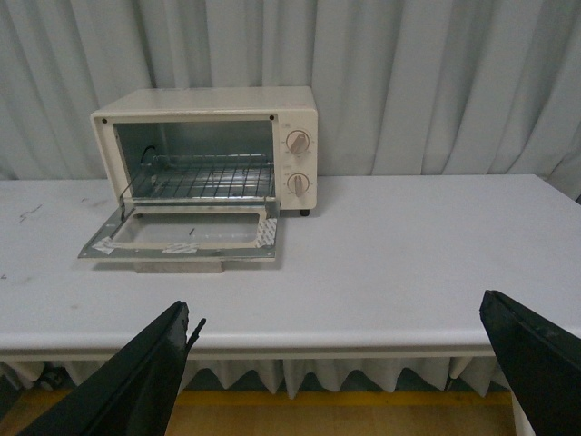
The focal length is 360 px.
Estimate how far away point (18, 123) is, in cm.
74.8
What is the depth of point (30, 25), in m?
0.644
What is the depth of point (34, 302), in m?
0.487
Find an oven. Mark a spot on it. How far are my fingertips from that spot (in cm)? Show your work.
Where the fingertips would meet: pixel (319, 303), depth ≈ 10.0 cm
Oven: pixel (204, 163), depth ≈ 75.7 cm
Forward = object depth − fingertip depth = 75.7 − 10.0 = 65.7 cm
Right of the fingertips ≈ -18.9 cm
Down from the fingertips ≈ -14.7 cm
Distance = √(forward² + right² + down²) = √(65.7² + (-18.9)² + (-14.7)²) = 69.9 cm
